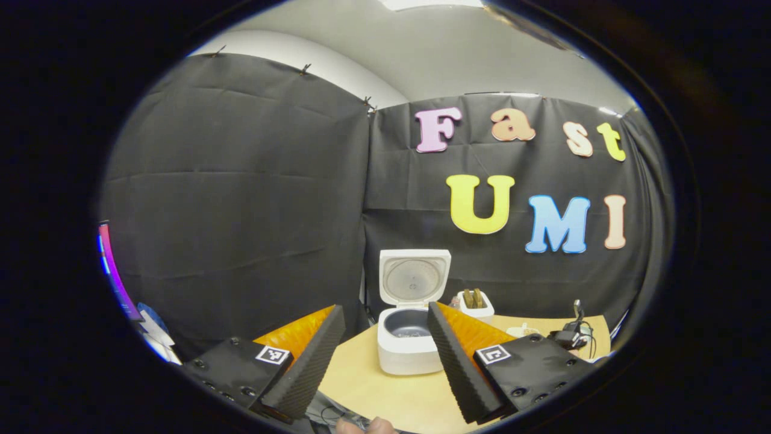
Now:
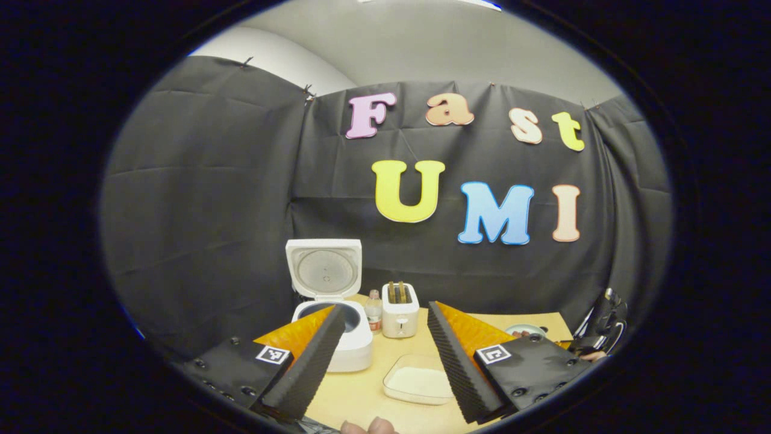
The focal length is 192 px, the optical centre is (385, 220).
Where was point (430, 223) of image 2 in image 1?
[501, 235]
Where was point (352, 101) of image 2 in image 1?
[418, 115]
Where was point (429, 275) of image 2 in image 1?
[498, 283]
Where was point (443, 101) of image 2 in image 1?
[505, 117]
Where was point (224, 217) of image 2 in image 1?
[300, 225]
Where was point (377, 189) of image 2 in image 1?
[452, 202]
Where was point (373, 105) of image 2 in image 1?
[440, 119]
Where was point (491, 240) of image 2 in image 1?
[554, 249]
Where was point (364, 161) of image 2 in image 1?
[436, 175]
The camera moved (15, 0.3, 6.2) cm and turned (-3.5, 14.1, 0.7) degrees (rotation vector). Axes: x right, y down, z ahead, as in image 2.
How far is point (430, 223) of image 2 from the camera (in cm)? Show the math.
Match in image 1: (501, 235)
Lens distortion: too large to triangulate
Depth by eye ~ 87.8 cm
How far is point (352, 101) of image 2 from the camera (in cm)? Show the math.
Match in image 1: (418, 115)
Lens distortion: too large to triangulate
Depth by eye ~ 100.6 cm
